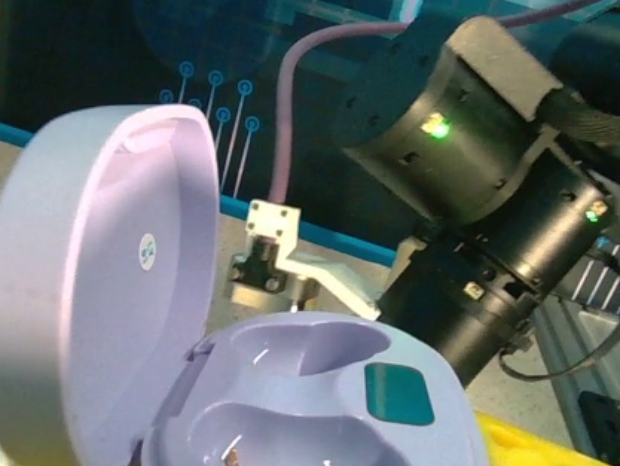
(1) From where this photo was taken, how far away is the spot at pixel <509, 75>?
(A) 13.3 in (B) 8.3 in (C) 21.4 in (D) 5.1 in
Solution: B
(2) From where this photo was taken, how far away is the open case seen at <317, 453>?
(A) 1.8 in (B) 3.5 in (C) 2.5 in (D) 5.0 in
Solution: C
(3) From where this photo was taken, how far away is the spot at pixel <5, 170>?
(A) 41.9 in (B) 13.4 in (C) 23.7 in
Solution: C
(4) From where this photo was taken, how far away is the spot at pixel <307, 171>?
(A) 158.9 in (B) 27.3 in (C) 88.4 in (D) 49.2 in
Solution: B
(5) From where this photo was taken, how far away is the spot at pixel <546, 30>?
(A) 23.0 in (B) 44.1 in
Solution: A
